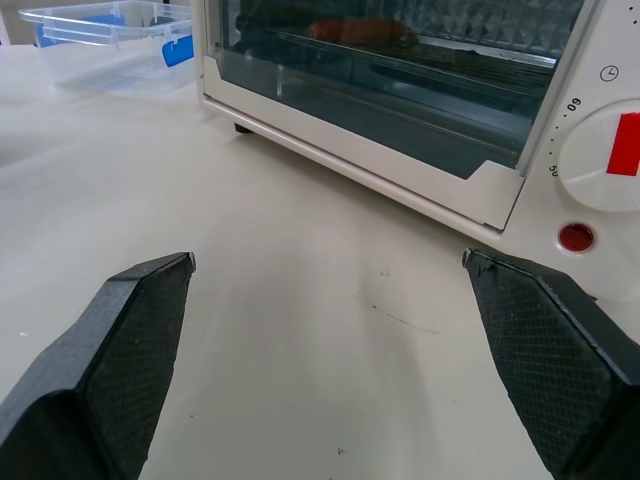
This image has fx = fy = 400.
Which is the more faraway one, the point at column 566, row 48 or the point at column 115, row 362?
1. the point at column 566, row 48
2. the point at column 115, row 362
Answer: 1. the point at column 566, row 48
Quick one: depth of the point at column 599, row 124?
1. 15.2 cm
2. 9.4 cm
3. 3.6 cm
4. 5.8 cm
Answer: 1. 15.2 cm
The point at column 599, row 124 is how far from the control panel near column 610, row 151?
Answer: 1.1 cm
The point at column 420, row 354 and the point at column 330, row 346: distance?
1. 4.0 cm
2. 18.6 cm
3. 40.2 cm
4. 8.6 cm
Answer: 1. 4.0 cm
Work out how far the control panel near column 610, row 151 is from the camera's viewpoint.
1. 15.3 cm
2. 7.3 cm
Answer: 1. 15.3 cm
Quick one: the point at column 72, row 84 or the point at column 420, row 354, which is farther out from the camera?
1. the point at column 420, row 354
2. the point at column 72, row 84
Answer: 2. the point at column 72, row 84
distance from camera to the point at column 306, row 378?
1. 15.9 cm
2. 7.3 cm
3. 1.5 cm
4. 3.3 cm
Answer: 1. 15.9 cm
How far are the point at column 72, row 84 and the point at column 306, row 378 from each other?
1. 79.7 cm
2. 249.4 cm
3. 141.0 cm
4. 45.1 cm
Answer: 4. 45.1 cm
